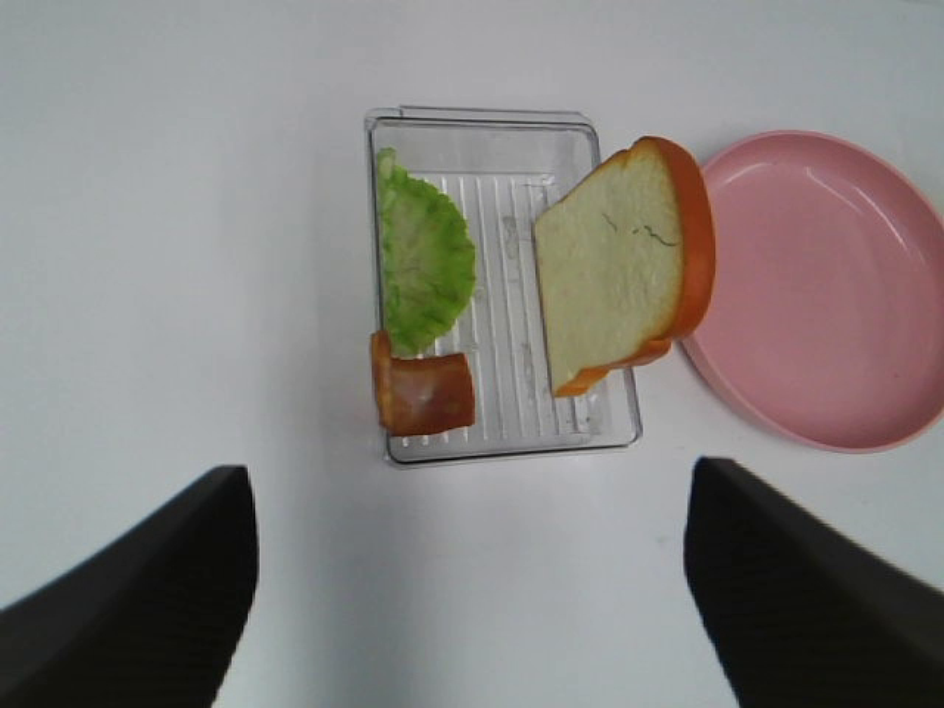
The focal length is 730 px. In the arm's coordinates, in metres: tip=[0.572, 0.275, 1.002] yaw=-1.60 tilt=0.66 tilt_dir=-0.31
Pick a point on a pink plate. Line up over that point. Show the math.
Pink plate: at (817, 339)
Going straight down, the gripper lands at: (342, 516)
Error right in the image ≈ 0.293 m
Error up in the image ≈ 0.114 m
Image right, in the arm's axes = (cos(yaw), sin(yaw)) = (cos(-1.60), sin(-1.60)) = (-0.029, -1.000)
Image up, in the arm's axes = (-sin(yaw), cos(yaw)) = (1.000, -0.029)
Move = error right × image right + error up × image up = 0.293 × (-0.029, -1.000) + 0.114 × (1.000, -0.029) = (0.106, -0.296) m
Target = tip + move = (0.572, 0.275) + (0.106, -0.296) = (0.678, -0.021) m
Length of the move = √(0.106² + (-0.296)²) = 0.314 m
Lined up before the move (within 0.02 m)? 0.314 ≥ 0.02, so no
